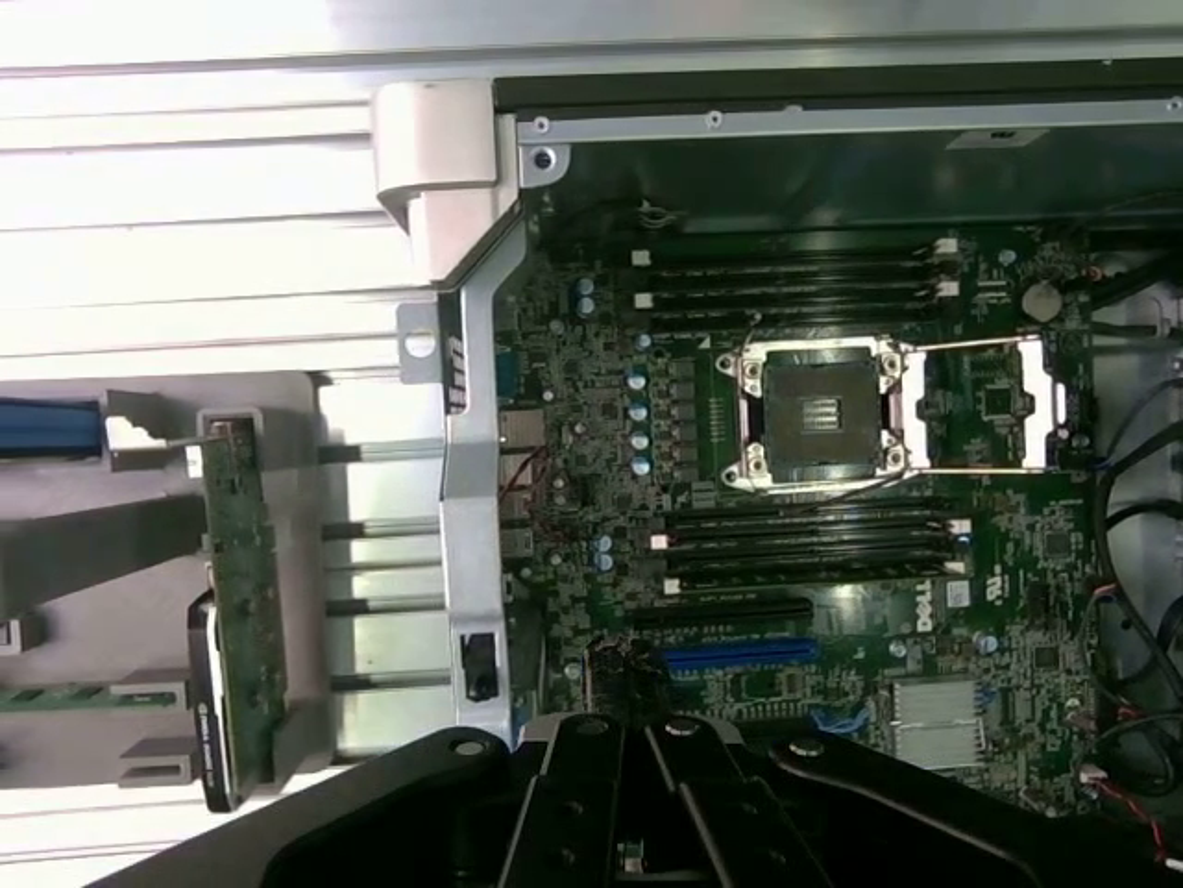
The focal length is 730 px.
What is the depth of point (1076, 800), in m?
0.38
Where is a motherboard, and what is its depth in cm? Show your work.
Position in the image: (799, 454)
Edges: (794, 234), (794, 718)
Span in the image = 718 - 234 = 484 px
Physical span ≈ 24.2 cm
Depth = focal length * physical span / span in the image = 730 * 24.2 / 484 = 36.5 cm
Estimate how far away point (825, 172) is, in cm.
26.0
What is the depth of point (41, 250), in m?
0.37
